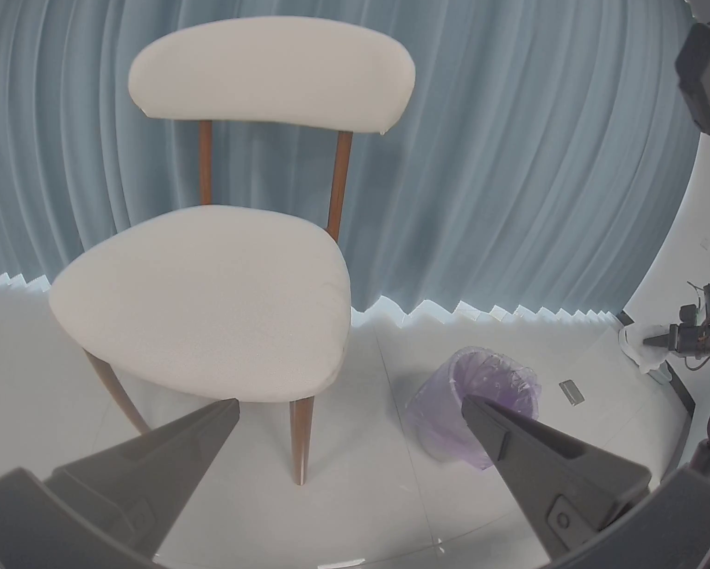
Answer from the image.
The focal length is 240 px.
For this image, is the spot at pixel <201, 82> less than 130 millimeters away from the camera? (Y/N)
N
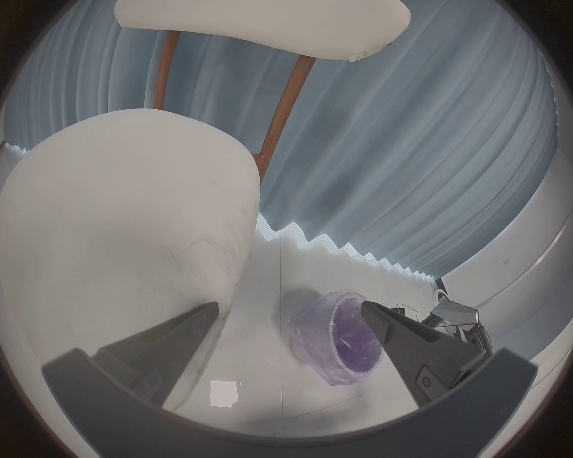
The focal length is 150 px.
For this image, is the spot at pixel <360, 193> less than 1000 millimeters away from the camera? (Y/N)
Y
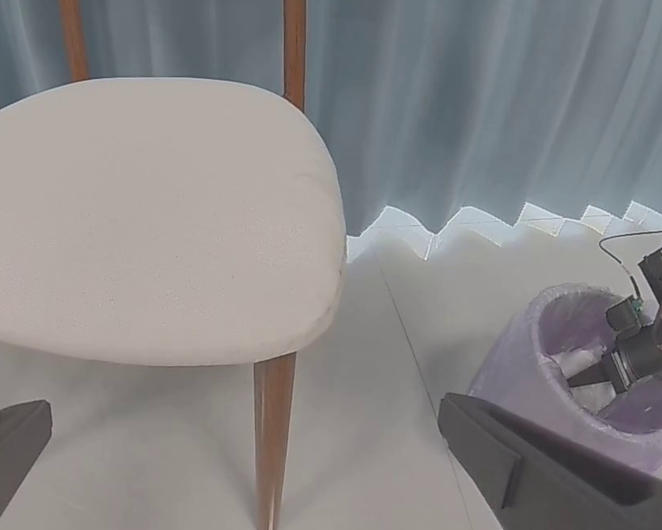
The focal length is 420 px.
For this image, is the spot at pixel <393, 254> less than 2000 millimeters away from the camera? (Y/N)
Y
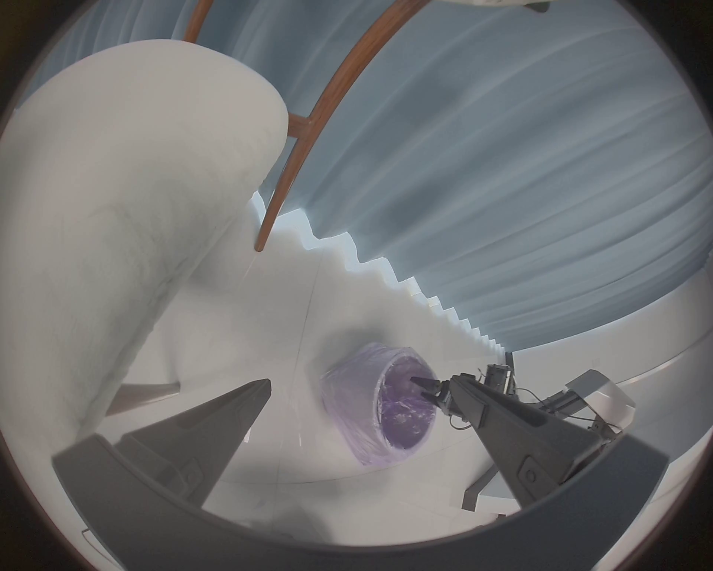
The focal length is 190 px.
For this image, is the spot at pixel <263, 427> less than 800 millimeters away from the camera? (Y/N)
Y
